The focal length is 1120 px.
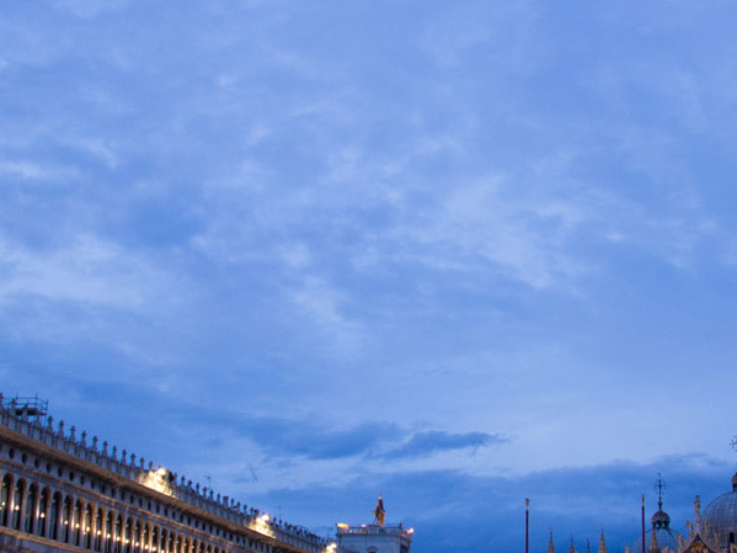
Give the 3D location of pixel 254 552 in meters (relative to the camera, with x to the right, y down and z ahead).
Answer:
(-8.10, 19.66, 80.01)

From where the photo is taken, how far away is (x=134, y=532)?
64582mm

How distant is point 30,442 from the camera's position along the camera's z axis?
5452cm

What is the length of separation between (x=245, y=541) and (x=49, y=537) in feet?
80.6

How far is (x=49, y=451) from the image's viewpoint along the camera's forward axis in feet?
185

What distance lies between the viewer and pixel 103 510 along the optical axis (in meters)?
61.6

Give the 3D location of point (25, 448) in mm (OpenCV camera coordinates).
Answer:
(-16373, 8295, 54876)

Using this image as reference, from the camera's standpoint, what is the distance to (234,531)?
77.3 meters

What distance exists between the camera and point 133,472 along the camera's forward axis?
2524 inches

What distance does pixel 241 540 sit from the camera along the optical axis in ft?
257

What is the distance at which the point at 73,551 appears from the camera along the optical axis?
57.6m

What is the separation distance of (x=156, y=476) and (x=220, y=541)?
10495 millimetres

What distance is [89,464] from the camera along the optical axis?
2340 inches

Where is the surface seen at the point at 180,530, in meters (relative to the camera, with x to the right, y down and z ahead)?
(-11.55, 15.67, 69.71)

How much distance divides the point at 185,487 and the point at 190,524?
254 centimetres
